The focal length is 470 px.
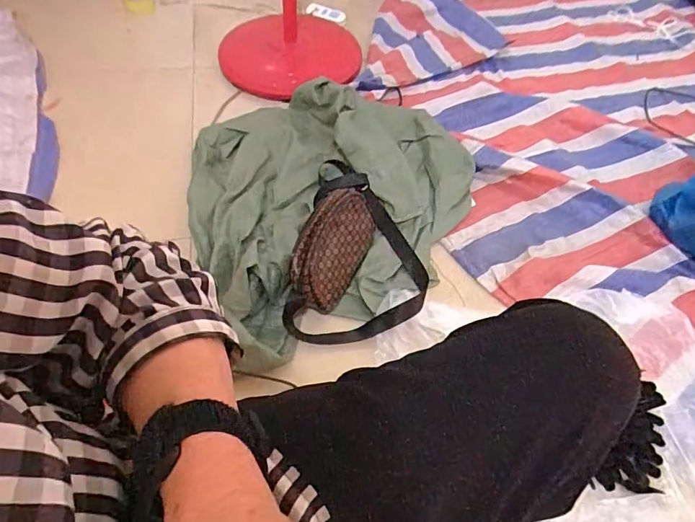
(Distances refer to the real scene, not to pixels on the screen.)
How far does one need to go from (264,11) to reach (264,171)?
0.906 meters

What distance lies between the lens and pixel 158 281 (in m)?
0.268

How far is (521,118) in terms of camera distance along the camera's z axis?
1.248 metres

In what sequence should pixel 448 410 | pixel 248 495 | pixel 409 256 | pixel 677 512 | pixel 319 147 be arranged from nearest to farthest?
pixel 248 495 < pixel 448 410 < pixel 677 512 < pixel 409 256 < pixel 319 147

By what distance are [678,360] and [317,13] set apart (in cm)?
145.2

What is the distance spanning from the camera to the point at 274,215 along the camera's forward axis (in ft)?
3.254

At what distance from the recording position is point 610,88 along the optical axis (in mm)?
1369

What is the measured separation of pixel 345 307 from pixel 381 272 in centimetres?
10.0

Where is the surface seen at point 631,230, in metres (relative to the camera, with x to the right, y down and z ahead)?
(0.621, -0.067, 1.019)

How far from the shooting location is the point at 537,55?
1.434m

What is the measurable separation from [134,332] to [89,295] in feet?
0.097

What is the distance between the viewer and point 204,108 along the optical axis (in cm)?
144.4

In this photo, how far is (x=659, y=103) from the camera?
1.336m

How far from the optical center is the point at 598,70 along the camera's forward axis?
143.5 centimetres

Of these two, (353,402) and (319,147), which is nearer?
(353,402)

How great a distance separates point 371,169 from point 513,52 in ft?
2.451

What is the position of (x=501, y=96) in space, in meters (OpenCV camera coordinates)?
(0.414, -0.443, 1.256)

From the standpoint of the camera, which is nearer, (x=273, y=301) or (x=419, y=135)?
(x=273, y=301)

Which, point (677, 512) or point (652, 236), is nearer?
point (677, 512)

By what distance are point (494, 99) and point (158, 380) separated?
1236 millimetres

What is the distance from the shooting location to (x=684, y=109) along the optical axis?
132.5 cm

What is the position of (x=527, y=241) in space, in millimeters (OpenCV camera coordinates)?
(393, -42, 1019)

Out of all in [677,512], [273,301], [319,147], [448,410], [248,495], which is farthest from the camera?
[319,147]
